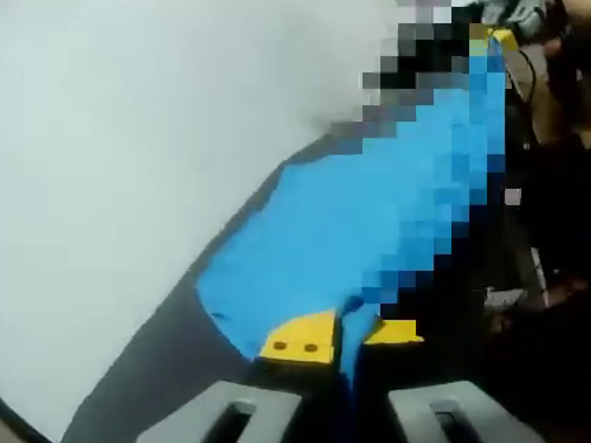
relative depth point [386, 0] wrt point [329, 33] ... 39 cm
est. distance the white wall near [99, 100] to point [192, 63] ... 32 cm
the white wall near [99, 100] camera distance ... 61 cm
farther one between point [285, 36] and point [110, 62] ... point [285, 36]
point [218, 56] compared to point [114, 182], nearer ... point [114, 182]
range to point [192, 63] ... 78 cm
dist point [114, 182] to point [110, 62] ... 36 cm
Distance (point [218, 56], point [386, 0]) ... 151 cm
